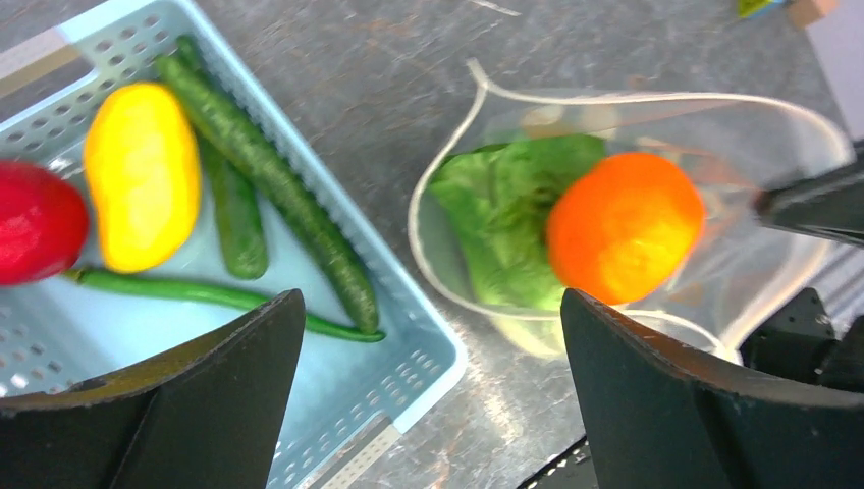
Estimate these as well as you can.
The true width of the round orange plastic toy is three inches.
